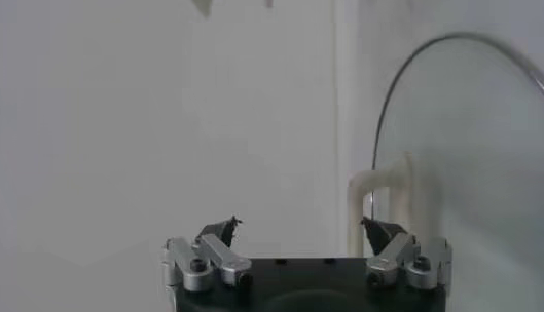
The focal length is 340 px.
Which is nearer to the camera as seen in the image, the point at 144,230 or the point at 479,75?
the point at 479,75

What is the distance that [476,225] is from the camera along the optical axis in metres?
0.223

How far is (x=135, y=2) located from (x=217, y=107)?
0.213 m

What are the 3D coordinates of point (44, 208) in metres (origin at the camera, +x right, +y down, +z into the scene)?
(-0.377, 0.087, 0.571)

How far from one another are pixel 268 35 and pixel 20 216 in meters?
0.511

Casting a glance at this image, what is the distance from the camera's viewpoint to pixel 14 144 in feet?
1.826

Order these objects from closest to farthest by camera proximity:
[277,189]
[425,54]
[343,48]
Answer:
[425,54] → [343,48] → [277,189]

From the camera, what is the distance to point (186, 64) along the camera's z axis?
22.23 inches

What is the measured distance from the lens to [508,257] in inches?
7.63

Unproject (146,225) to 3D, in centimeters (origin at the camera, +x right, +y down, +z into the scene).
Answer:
(-21.4, 11.8, 58.7)

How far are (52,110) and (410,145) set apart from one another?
0.547 m

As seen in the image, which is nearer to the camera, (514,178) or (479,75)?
(514,178)

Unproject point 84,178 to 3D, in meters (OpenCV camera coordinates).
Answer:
(-0.311, 0.036, 0.571)

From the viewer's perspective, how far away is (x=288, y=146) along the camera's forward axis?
59.5 centimetres

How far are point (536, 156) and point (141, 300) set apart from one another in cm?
61.7

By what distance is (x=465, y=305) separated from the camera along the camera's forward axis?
0.782 feet

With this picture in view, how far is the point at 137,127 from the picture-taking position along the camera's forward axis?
22.40 inches

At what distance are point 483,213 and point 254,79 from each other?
1.422 feet

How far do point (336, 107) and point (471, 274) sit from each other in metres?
0.398

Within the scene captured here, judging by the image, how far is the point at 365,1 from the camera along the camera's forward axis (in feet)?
1.362

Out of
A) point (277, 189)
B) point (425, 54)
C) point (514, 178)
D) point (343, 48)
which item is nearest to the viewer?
point (514, 178)

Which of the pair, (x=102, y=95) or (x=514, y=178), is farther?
(x=102, y=95)

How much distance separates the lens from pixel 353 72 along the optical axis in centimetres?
48.7
